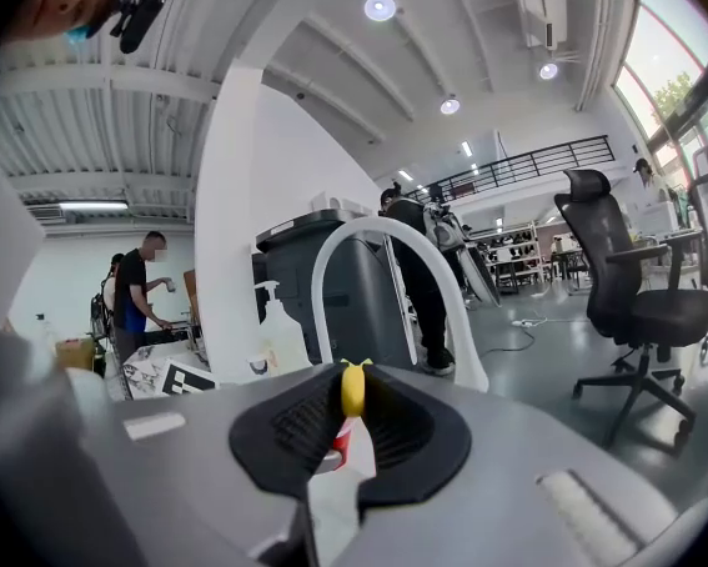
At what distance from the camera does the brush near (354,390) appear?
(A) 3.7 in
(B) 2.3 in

A

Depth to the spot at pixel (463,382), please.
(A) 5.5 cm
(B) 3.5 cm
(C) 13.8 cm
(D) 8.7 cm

C

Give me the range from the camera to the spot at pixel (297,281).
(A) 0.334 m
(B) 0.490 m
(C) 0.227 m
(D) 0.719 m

D

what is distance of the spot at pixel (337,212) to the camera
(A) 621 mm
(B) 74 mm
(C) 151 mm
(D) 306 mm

A

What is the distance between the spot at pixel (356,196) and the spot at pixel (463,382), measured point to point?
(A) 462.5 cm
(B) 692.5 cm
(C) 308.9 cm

C

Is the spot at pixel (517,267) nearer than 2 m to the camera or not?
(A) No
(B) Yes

A

